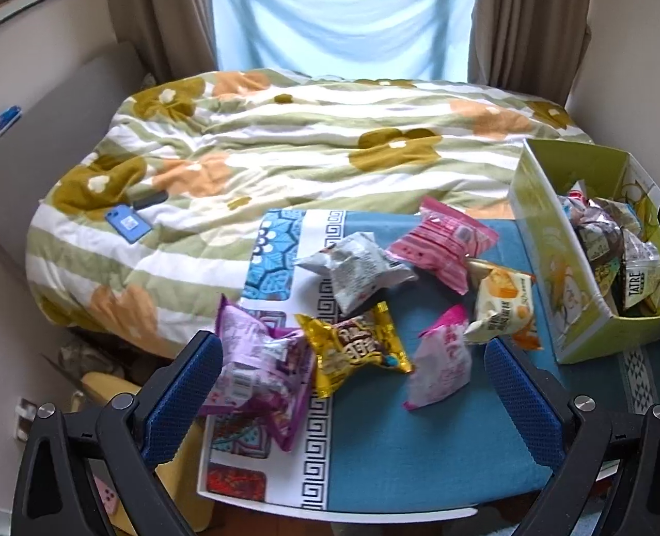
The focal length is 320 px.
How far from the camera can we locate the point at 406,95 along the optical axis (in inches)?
37.60

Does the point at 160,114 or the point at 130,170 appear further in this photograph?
the point at 160,114

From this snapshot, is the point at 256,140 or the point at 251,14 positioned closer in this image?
the point at 256,140

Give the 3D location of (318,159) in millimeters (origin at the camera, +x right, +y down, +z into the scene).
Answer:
(-33, -291, 824)

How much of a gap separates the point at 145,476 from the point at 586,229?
15.73 inches

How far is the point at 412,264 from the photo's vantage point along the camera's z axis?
0.402m

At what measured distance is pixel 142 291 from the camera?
640mm

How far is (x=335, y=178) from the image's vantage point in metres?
0.775

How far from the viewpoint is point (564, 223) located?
27.7 centimetres

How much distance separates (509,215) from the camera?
0.658m

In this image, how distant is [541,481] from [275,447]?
0.283 m

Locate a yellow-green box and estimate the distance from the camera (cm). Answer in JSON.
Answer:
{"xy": [556, 250], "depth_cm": 29.9}

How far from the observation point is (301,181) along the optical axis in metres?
0.774

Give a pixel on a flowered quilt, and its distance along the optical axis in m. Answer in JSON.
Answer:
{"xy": [303, 146], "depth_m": 0.869}

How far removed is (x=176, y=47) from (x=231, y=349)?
4.563ft

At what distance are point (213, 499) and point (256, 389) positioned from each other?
149 millimetres

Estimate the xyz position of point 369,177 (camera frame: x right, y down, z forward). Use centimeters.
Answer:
(9.5, -22.1, 75.1)

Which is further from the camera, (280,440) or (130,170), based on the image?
(130,170)

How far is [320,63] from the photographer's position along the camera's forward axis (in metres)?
1.263

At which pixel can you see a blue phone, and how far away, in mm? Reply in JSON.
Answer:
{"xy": [126, 222], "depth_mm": 708}

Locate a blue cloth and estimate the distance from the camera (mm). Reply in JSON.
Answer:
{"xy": [396, 451], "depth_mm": 275}
